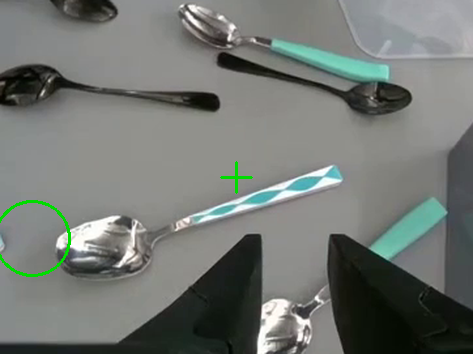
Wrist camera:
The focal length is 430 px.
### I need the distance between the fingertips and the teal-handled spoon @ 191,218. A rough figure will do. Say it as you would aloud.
nineteen centimetres

